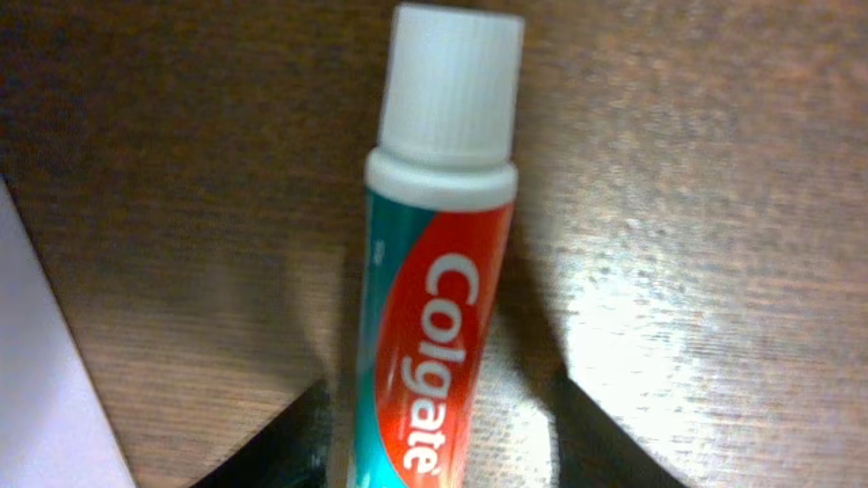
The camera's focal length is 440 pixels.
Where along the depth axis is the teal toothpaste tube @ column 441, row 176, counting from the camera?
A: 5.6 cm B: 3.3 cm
A
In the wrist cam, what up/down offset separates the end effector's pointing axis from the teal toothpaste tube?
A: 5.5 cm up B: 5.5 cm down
A
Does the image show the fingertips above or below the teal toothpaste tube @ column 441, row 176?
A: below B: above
A
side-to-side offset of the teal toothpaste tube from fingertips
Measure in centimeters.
0.2 cm right
